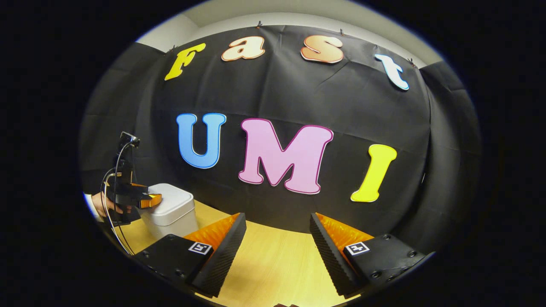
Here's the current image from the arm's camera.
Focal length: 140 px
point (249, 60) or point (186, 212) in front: Point (186, 212)
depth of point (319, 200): 55.0 centimetres
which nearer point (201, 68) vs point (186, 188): Point (201, 68)
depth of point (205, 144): 59.3 centimetres
